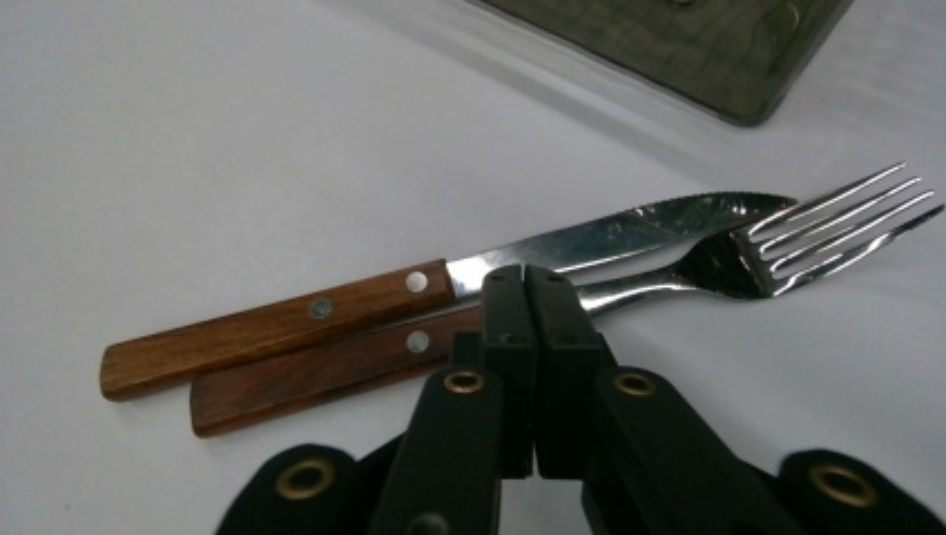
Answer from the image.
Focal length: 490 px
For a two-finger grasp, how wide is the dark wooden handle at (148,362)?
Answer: About 1.3 centimeters.
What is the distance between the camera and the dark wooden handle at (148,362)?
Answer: About 13.0 centimeters.
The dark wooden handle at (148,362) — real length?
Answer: It's about 9.7 centimeters long.
